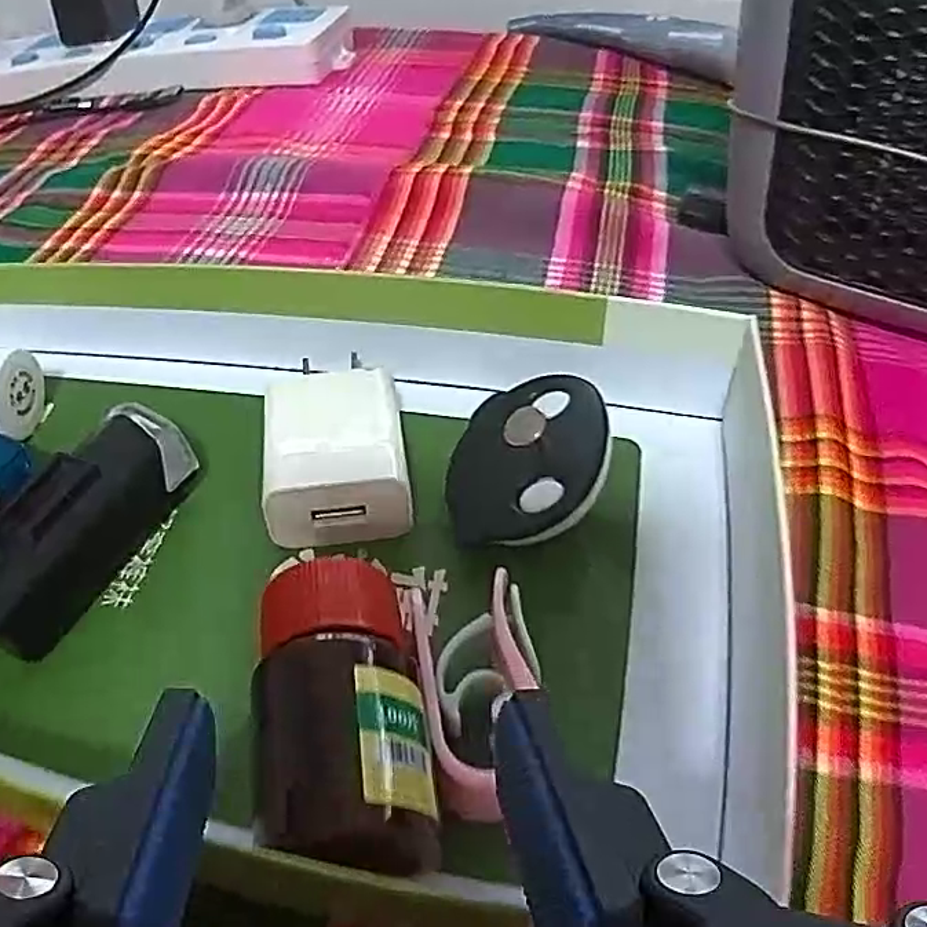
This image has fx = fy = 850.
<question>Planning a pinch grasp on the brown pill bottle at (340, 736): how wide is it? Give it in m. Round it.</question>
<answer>Approximately 0.03 meters.</answer>
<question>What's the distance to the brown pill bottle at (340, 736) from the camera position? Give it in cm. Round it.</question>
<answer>Approximately 13 centimeters.</answer>
